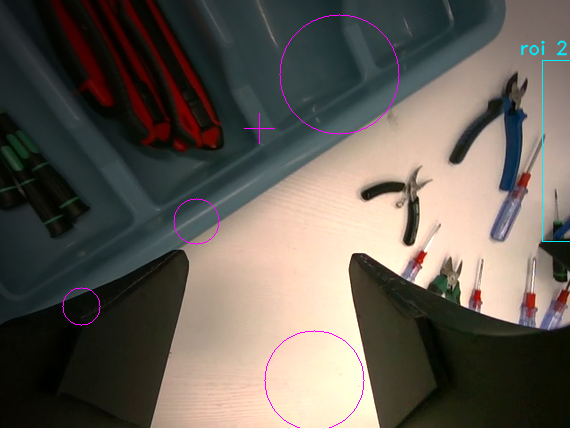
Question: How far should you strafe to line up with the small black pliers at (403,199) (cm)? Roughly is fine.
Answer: 15 right

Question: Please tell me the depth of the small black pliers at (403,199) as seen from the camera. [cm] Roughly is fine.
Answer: 42

